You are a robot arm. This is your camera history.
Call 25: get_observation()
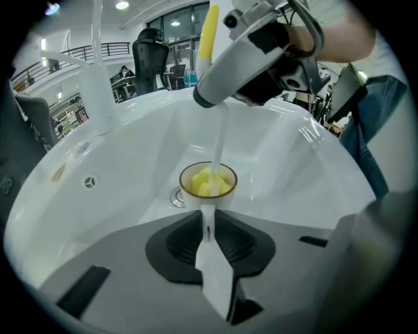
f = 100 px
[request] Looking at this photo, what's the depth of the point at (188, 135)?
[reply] The camera is 0.300 m from the point at (188, 135).
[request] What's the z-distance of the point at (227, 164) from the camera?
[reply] Maybe 0.288 m.
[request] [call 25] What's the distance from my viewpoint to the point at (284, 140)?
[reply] About 0.202 m from the camera.
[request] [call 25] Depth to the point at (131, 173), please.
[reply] 0.163 m, roughly.
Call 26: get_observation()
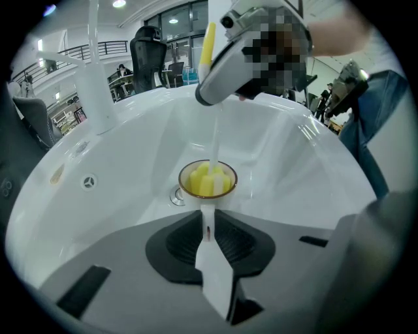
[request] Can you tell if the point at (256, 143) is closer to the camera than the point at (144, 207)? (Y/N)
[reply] N
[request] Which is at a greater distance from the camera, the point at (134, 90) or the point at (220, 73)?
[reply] The point at (134, 90), by depth.
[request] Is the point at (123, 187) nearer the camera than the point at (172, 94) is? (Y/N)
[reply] Y
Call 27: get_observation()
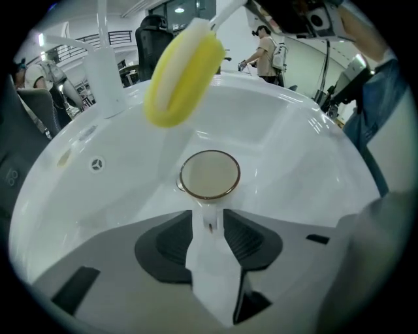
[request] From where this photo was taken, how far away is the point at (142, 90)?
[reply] Its depth is about 0.191 m.
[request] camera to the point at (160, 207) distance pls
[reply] It's roughly 0.197 m from the lens.
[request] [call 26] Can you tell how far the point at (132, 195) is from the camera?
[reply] About 0.165 m.
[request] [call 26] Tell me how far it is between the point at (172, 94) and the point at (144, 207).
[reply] Roughly 0.323 m in a straight line.
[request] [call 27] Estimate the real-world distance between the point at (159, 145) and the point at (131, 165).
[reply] Approximately 0.077 m.
